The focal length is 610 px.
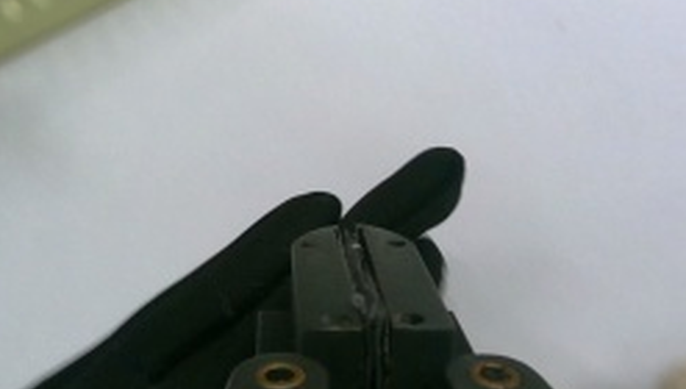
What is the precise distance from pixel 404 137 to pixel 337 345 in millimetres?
177

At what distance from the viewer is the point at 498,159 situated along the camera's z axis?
24.0 cm

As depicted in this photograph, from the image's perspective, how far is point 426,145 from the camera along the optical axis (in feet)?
0.808

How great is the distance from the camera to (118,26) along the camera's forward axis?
30.5 centimetres

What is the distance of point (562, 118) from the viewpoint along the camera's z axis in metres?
0.256

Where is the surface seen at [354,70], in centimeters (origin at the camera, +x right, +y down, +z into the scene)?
(0.4, -5.5, 27.7)

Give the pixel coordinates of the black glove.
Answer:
(168, 329)

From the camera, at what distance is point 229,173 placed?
237mm

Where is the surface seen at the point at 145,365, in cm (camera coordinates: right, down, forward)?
(-5.7, 4.9, 16.7)

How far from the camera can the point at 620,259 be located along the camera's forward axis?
20.9 cm

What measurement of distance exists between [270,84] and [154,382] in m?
0.150

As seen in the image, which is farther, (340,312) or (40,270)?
(40,270)

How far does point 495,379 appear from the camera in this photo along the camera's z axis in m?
0.073

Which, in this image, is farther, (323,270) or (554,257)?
(554,257)

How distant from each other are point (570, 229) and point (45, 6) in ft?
0.835

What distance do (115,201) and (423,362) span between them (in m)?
0.180

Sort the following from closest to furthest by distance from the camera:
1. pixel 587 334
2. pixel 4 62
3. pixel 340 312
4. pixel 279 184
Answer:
pixel 340 312 → pixel 587 334 → pixel 279 184 → pixel 4 62

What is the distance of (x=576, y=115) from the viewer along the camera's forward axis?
0.257m
